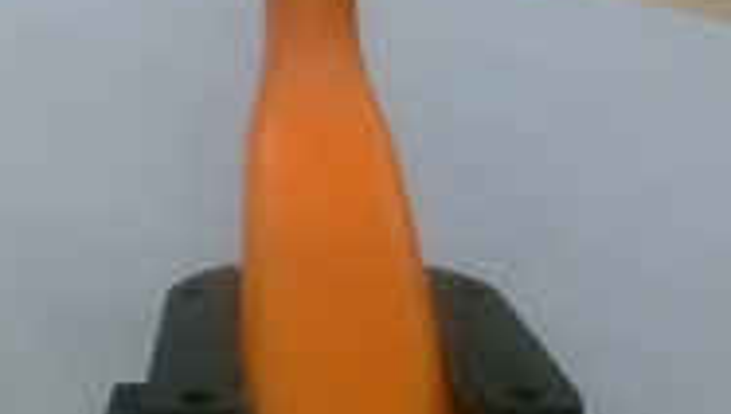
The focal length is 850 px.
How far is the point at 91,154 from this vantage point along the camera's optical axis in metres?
0.231

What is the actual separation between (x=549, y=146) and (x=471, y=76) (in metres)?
0.042

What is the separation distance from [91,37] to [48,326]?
130 millimetres

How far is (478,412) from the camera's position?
8.1 cm

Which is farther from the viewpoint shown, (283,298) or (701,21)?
(701,21)

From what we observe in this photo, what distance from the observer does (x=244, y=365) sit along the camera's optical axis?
90 mm

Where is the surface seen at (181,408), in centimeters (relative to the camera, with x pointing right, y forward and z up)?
(-1.7, 7.5, -1.8)

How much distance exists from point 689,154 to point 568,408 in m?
0.224

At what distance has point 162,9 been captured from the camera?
0.300 meters

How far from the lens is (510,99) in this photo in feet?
0.962

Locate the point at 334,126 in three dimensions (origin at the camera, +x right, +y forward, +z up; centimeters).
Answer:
(-0.5, 13.1, 1.2)

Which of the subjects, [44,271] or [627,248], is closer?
[44,271]

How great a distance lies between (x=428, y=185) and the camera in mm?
249

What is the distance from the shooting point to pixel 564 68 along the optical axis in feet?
1.033

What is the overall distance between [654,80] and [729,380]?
0.460 feet

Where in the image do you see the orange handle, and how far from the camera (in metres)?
[342,408], 0.085 metres

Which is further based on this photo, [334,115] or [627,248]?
[627,248]

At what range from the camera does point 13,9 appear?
0.284 metres
